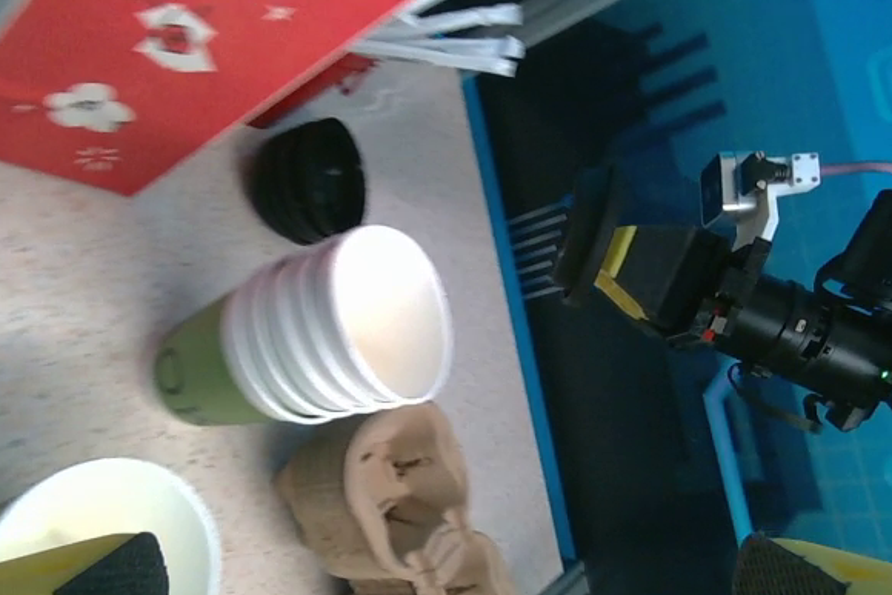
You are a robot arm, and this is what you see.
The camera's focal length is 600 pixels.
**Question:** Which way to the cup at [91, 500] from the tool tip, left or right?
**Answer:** Left.

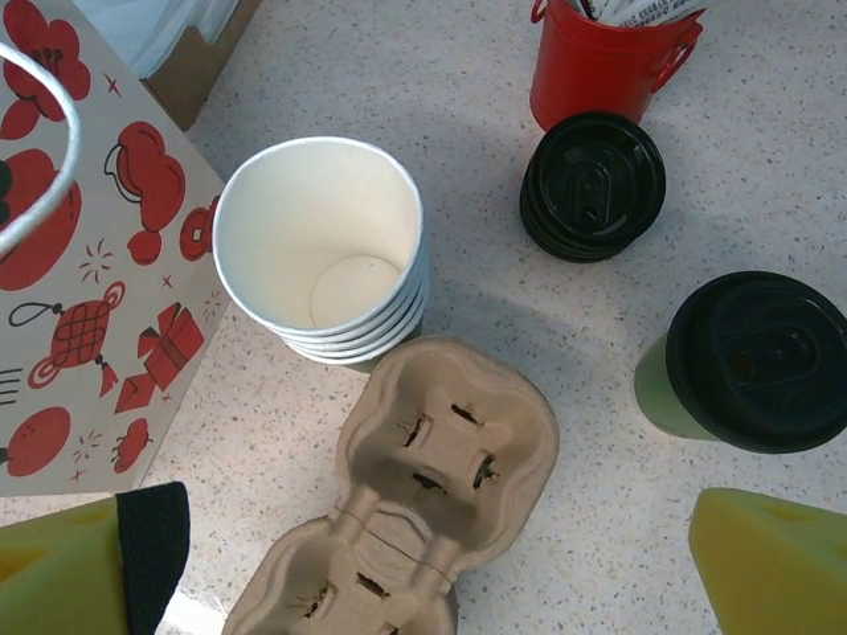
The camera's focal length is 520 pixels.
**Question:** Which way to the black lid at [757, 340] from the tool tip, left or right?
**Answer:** Right.

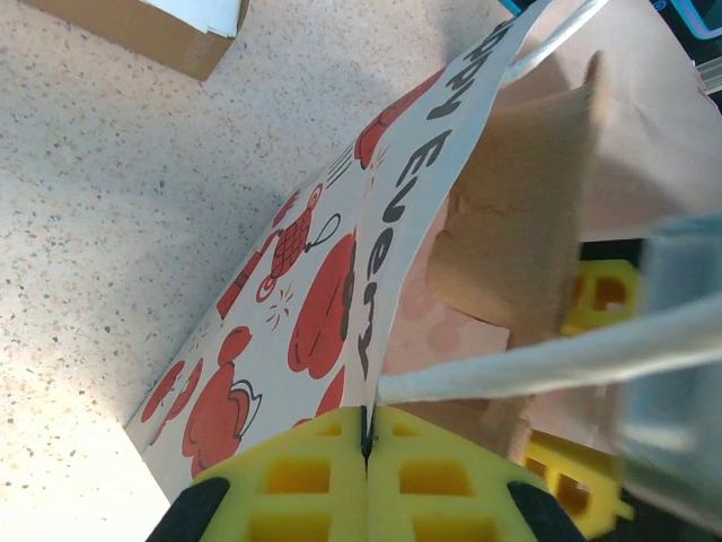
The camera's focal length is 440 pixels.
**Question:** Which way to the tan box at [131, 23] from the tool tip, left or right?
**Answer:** Left.

